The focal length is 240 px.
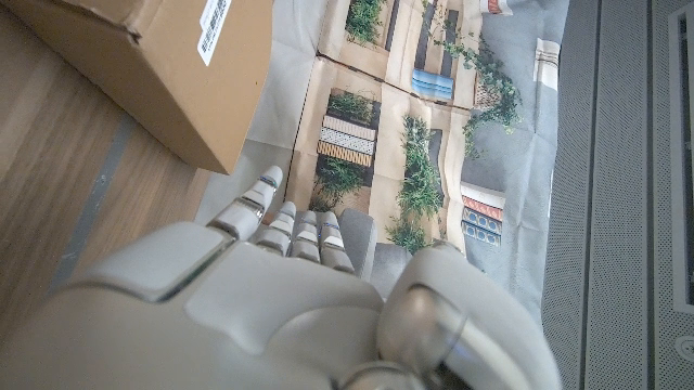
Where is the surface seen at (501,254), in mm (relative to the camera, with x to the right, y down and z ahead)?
(411, 128, 657)

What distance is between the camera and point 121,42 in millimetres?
126

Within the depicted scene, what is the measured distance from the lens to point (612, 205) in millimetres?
1142

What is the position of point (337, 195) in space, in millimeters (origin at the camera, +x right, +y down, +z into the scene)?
(-29, -16, 519)

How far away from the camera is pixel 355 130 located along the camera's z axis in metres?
0.566

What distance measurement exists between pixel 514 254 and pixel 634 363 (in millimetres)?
974

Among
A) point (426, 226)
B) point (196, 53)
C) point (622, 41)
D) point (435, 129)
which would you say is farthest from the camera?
point (622, 41)

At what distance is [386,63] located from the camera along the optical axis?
2.110 ft

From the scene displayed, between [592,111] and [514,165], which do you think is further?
[592,111]

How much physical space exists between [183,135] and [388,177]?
0.406 metres

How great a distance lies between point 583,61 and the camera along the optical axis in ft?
4.156

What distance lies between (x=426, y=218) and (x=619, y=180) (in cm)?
127.5

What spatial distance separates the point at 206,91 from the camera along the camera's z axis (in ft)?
0.713

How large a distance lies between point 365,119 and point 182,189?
400 millimetres

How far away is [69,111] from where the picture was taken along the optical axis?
0.168 m

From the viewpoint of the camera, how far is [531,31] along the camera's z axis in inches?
28.94

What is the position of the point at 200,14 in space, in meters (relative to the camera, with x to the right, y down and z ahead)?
(-0.108, -0.125, 0.172)

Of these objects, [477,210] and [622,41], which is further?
[622,41]

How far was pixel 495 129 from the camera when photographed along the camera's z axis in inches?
26.45

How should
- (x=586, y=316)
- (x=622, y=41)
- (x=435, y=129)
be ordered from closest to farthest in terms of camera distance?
(x=435, y=129) → (x=586, y=316) → (x=622, y=41)

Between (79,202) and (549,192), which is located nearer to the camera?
(79,202)

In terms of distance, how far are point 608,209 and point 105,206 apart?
5.621ft

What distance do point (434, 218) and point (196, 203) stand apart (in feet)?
1.644
